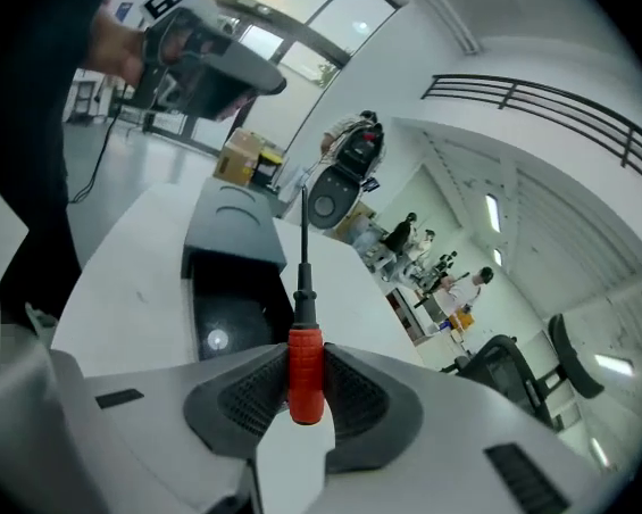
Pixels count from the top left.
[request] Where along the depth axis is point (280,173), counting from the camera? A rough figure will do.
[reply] I'd estimate 2.8 metres.
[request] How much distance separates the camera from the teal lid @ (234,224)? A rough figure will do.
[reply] The camera is 0.3 metres from the teal lid @ (234,224).
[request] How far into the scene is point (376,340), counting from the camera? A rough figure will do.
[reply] It's roughly 0.4 metres from the lens.
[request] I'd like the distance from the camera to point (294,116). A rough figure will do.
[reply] Somewhere near 2.3 metres.
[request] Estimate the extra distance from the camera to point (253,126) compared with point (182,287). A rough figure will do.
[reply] Roughly 2.1 metres.
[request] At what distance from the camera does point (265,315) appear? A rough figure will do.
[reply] Somewhere near 0.3 metres.
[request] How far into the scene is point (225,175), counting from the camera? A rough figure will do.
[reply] It's about 2.0 metres away.
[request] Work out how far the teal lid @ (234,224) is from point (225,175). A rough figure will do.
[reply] They're about 2.4 metres apart.
